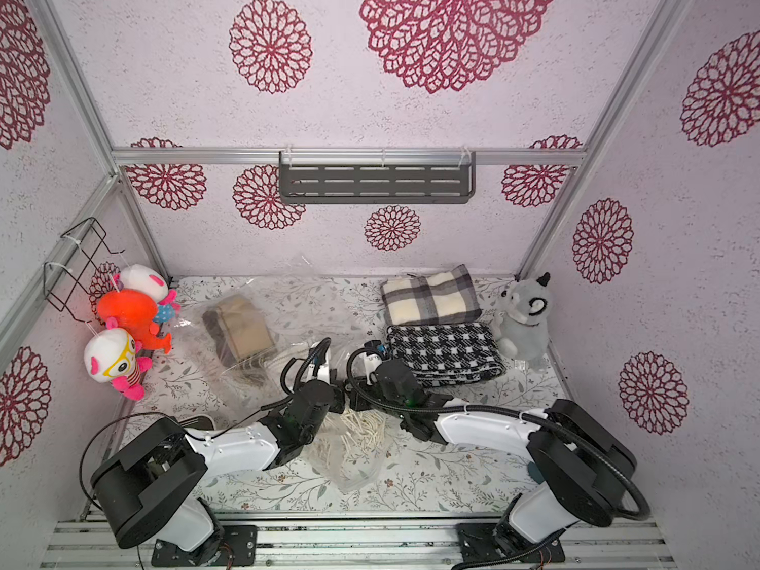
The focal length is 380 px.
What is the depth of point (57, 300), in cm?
72.3
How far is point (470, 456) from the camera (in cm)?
87.6
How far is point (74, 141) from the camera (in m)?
0.836
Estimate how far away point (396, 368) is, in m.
0.687
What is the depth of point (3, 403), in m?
0.656
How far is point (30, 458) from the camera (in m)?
0.719
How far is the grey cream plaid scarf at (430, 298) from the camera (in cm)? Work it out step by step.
True size ≈ 27.2 cm
Edges: (383, 305), (476, 290)
Size in the image = √((476 − 383)² + (305 − 290)²) = 94 px
Depth = focal length × true size / size in the image = 380 × 27.2 / 94 = 110.0 cm
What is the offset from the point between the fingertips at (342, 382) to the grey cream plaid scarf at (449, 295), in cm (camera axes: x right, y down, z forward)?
31.8, -21.4, 21.2
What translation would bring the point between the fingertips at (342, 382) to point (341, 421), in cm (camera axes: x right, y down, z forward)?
-0.4, 7.7, -5.0
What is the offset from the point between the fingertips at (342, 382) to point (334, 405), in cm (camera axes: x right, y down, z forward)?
-2.1, 3.0, -9.9
